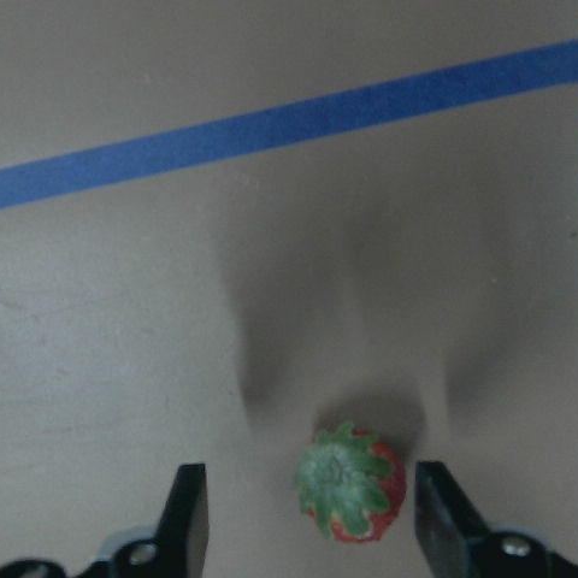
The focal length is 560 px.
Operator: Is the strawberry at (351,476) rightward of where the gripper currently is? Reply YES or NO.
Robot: YES
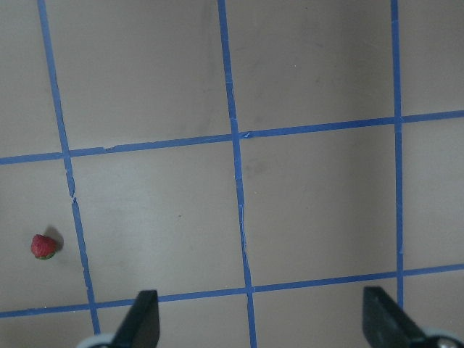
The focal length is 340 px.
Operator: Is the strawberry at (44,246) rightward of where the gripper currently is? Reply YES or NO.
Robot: NO
